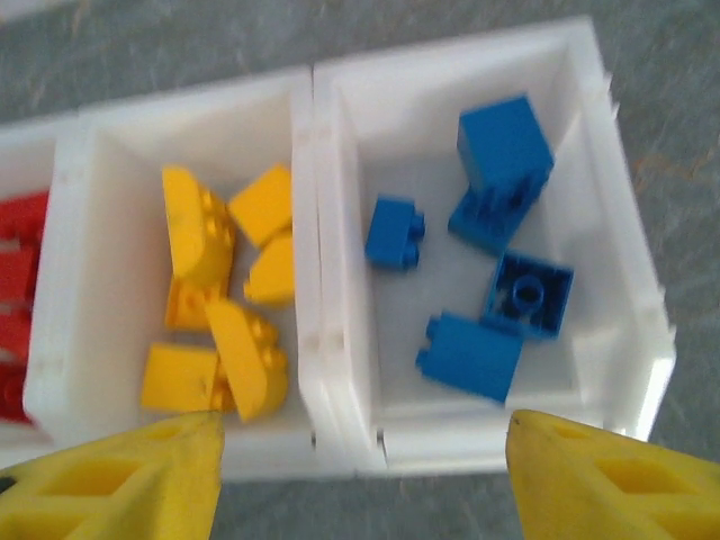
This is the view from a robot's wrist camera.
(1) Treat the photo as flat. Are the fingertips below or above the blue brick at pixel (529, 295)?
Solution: below
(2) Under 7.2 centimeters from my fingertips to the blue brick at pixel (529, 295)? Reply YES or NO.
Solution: NO
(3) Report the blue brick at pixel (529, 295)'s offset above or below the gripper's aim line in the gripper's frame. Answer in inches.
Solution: down: 1.0 inches
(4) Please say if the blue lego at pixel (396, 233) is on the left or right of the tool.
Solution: right
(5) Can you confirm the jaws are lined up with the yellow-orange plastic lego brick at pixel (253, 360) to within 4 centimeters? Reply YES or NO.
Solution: NO
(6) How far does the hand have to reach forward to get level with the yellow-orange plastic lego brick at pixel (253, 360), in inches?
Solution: 4.1 inches
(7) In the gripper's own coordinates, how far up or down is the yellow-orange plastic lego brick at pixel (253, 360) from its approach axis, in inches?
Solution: down: 2.5 inches
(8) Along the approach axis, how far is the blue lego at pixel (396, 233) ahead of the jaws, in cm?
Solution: 13.6 centimeters
